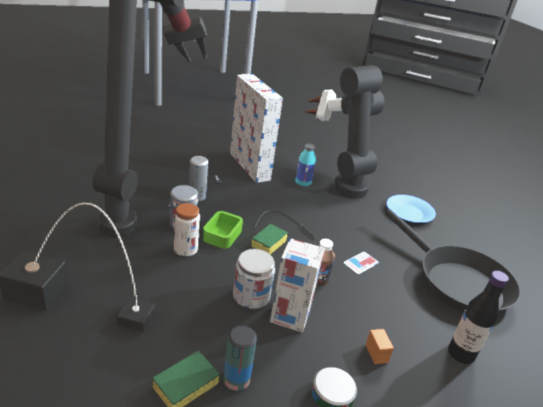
By my estimate, the surface at (453, 95) is 2.58 meters from the camera.
For the bottle at pixel (477, 321) versus the sponge at pixel (269, 239), closer to the camera is the bottle.
Out of the plate at pixel (411, 208) and the surface at (289, 138), the one further from the camera is the surface at (289, 138).
The z-distance from the camera to the surface at (195, 256) is 1.29 meters.
